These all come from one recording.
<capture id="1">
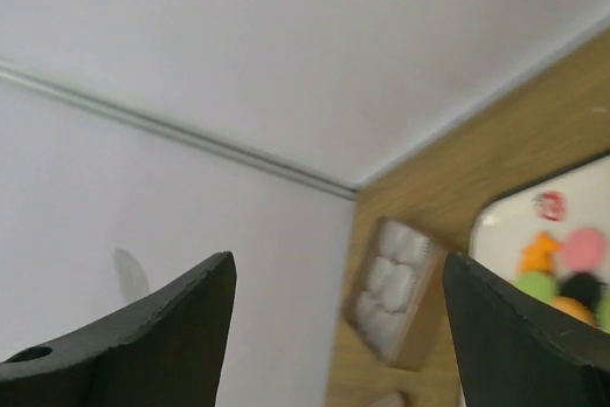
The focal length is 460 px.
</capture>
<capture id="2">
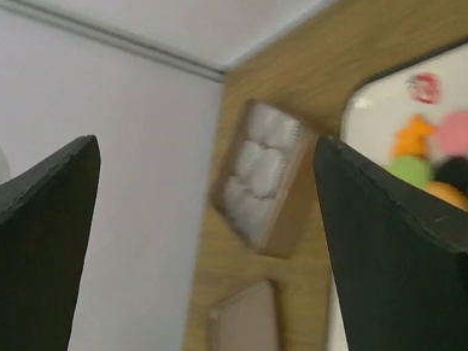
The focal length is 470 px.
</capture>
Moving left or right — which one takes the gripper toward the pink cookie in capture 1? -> right
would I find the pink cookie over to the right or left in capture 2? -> right
